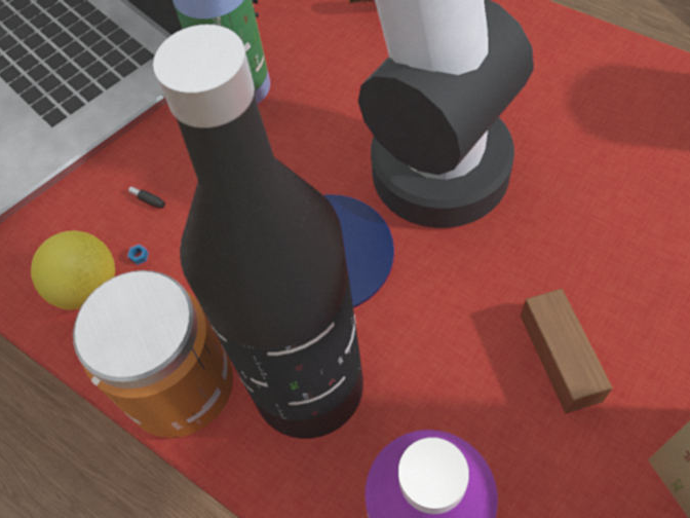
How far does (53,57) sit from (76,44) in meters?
0.02

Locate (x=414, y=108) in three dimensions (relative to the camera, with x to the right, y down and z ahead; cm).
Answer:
(4.3, -9.4, 45.4)

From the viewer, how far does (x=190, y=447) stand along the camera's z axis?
479 mm

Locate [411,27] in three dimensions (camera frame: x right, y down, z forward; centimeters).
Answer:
(3.8, -13.4, 42.3)

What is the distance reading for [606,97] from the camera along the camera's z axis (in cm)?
60.2

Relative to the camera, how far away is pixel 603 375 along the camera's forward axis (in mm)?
455

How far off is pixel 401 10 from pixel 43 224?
1.112 feet

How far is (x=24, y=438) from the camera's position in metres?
1.47

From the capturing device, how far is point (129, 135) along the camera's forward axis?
62.0cm

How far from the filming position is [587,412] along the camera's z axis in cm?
47.2

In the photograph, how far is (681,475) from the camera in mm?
421

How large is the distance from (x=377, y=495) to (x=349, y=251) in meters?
0.23

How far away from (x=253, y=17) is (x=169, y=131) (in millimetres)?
122

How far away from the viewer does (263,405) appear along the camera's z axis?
43.6cm

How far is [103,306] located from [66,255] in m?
0.10

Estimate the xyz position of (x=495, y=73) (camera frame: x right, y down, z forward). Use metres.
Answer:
(0.095, -0.117, 0.460)

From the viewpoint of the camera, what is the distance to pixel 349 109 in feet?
2.02

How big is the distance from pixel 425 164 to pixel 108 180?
270 millimetres
